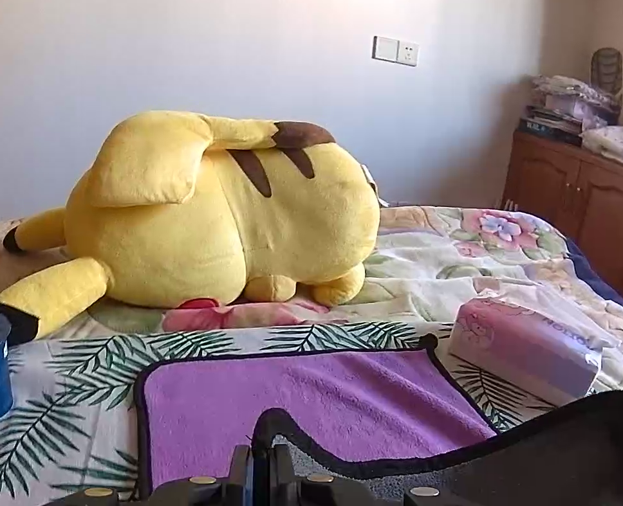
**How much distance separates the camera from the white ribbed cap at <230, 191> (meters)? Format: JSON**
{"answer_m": null}

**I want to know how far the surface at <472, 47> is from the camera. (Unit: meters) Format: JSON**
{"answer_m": 1.641}

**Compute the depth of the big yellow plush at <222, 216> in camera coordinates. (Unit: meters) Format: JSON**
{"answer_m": 0.529}

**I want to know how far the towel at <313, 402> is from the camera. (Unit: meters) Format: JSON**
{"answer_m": 0.362}

